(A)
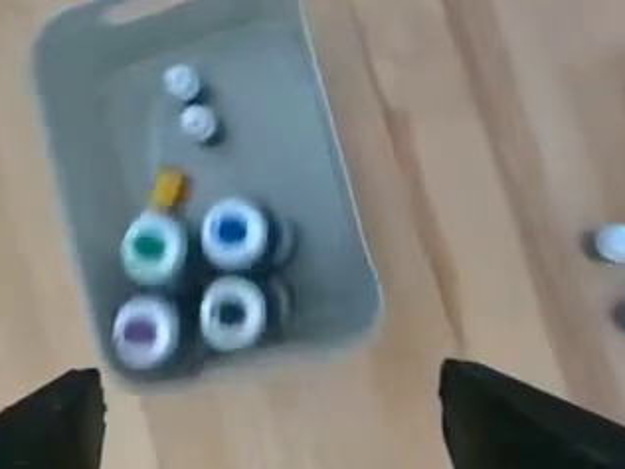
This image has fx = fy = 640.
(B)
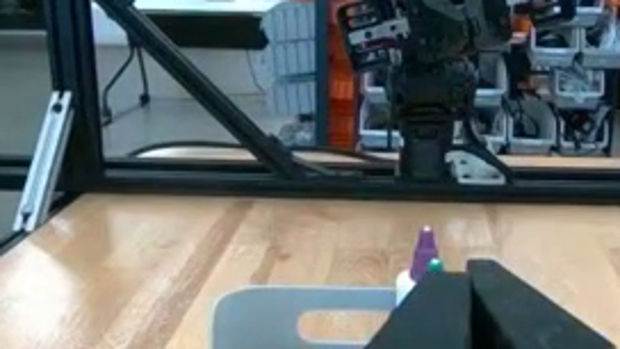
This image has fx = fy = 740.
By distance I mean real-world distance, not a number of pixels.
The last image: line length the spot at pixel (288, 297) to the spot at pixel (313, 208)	36 cm
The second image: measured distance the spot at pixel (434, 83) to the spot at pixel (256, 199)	22 cm
